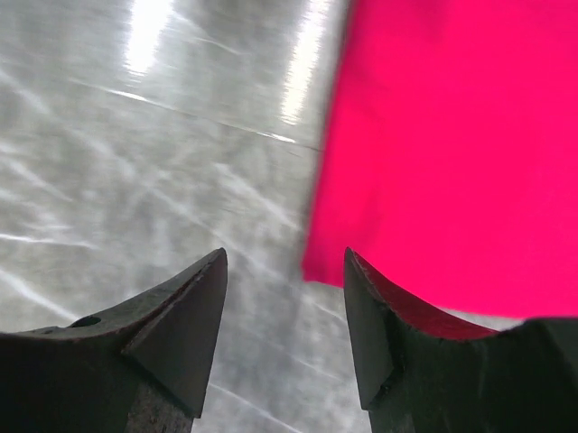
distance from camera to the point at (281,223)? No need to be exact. 190 mm
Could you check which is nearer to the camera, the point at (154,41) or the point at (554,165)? The point at (154,41)
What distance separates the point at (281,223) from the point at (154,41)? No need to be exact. 106 mm
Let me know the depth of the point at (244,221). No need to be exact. 186 mm
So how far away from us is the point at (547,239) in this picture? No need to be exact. 215 mm
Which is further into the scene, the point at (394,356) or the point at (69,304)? The point at (69,304)
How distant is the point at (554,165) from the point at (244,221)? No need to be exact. 184 mm
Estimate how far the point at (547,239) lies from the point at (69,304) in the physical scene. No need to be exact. 274 mm
